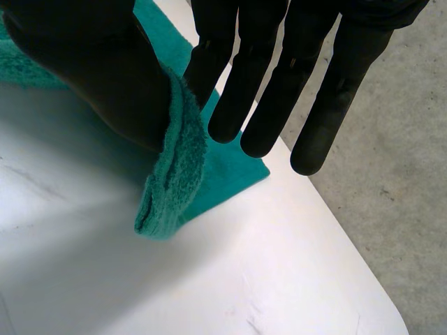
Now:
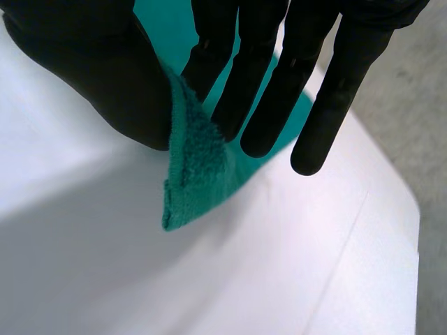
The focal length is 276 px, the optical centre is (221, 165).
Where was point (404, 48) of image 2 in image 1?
[385, 170]
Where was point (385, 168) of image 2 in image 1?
[372, 285]
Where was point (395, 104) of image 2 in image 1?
[379, 219]
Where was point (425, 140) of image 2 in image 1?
[410, 259]
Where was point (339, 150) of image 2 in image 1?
[328, 271]
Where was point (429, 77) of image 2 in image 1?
[409, 200]
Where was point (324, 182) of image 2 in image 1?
[315, 318]
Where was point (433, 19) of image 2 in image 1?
[409, 149]
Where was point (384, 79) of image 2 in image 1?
[368, 195]
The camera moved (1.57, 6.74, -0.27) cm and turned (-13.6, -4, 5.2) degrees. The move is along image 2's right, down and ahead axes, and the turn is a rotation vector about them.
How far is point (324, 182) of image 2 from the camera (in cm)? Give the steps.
In image 1: (315, 318)
Lens distortion: small
With the camera's turn undone = (315, 318) rotated by (13.6, 4, -5.2) degrees = (337, 235)
Shift in y = 235 - 182 = 53 px
Pixels from centre = 235 - 165 = 70 px
Depth = (focal length · move down - pixels from centre · move ahead) / shift = (276 · 6.74 - 70 · (-0.27)) / 53 = (1860.24 - (-18.9)) / 53 = 1879.14 / 53 = 35.5 cm
